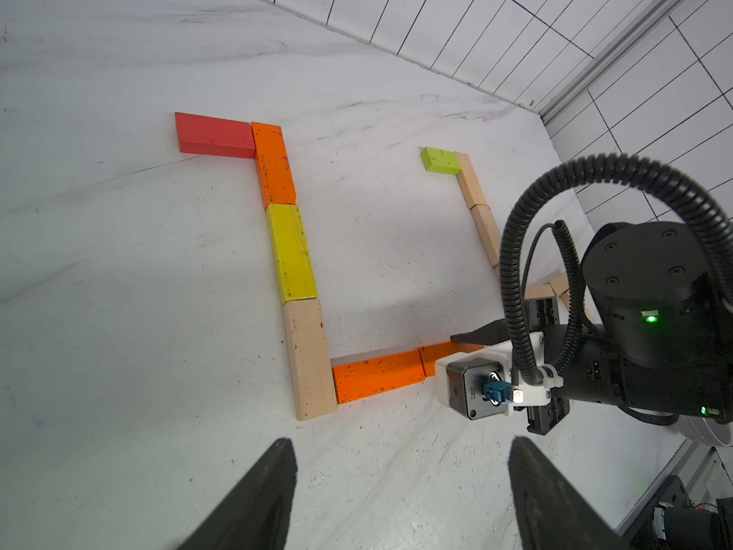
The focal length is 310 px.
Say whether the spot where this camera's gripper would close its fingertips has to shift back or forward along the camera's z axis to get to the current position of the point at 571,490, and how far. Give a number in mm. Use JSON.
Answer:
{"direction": "back", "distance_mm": 26}

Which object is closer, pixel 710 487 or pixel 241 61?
pixel 241 61

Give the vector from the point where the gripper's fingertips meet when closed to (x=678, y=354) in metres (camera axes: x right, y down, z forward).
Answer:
(0.161, -0.010, 0.058)

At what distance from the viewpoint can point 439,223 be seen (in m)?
0.411

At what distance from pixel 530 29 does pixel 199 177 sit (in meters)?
0.617

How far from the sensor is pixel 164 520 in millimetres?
197

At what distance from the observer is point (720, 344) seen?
0.486 feet

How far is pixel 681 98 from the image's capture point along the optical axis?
1.769 ft

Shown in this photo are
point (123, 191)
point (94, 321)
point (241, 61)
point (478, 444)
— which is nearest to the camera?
point (94, 321)

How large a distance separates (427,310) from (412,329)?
0.106 feet

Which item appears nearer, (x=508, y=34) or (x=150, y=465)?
(x=150, y=465)

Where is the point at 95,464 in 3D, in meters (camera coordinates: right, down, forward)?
(-0.155, 0.102, 0.194)

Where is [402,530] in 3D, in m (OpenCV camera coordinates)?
(0.031, 0.196, 0.250)

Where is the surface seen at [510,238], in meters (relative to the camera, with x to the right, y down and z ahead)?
(0.068, -0.016, 0.139)

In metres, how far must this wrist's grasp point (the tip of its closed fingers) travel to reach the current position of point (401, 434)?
0.205

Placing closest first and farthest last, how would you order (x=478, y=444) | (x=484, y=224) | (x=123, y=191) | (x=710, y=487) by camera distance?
(x=123, y=191) < (x=478, y=444) < (x=484, y=224) < (x=710, y=487)

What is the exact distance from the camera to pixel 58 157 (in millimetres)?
245

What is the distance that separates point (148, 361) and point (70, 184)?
0.132 m

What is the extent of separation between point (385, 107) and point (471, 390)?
0.394m

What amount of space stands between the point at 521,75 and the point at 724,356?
0.667 metres

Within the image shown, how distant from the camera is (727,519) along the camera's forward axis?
1.026 feet

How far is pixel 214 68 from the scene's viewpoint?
1.101 ft

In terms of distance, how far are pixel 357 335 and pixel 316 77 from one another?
1.029ft

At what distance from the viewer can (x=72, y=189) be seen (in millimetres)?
241

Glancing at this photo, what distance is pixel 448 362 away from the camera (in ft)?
0.708

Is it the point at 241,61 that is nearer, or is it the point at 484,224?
the point at 241,61

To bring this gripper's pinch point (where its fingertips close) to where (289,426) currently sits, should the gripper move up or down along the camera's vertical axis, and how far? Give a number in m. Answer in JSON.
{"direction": "down", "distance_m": 0.058}
